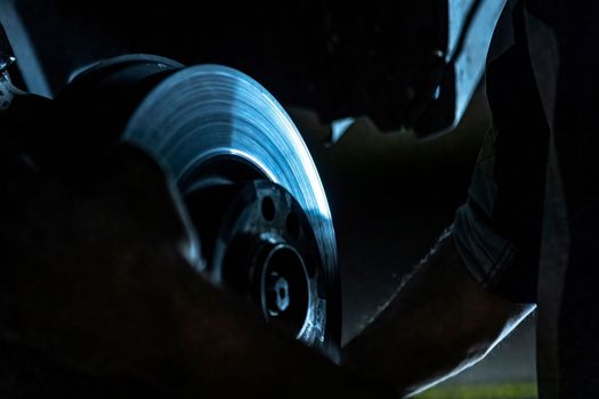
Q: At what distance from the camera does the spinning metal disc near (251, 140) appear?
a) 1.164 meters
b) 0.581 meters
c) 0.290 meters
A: a) 1.164 meters
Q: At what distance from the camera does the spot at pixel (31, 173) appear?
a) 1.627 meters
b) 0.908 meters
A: b) 0.908 meters
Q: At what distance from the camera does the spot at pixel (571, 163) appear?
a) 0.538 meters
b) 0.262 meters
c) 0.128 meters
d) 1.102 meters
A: d) 1.102 meters
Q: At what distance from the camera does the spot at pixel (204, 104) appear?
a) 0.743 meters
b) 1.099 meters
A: b) 1.099 meters
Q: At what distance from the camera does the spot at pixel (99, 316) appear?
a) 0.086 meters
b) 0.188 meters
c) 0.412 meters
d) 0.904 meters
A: d) 0.904 meters
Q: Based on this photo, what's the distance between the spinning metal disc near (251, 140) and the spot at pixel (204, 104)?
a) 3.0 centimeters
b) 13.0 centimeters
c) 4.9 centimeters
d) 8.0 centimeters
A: d) 8.0 centimeters
